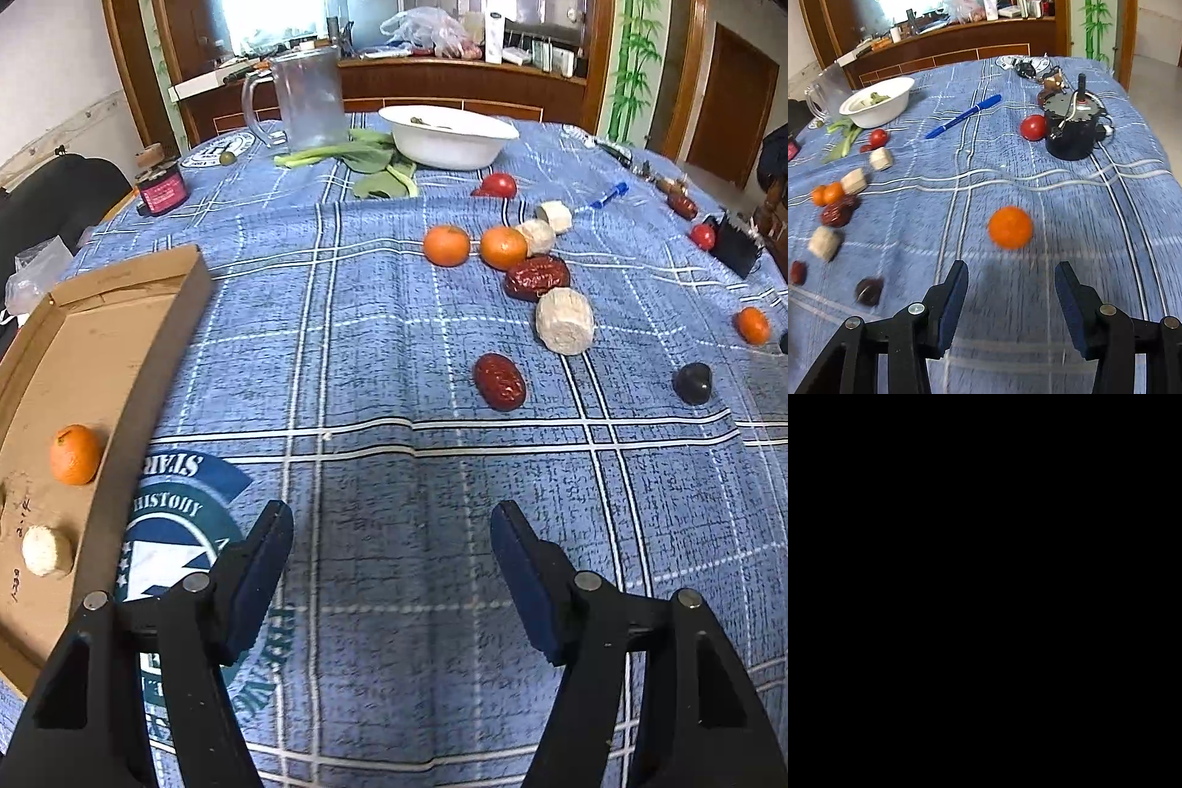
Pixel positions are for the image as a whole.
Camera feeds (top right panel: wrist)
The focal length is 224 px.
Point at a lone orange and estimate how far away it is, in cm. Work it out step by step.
Location: (1010, 227)
Endpoints: (987, 227), (1033, 227)
Span in the image = 1033 − 987 = 46 px
True span ≈ 3.5 cm
Distance from the camera = focal length × true span ÷ span in the image = 224 × 3.5 ÷ 46 = 17.0 cm
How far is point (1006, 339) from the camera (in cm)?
13.4
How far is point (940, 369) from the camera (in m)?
0.123
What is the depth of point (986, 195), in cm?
21.1
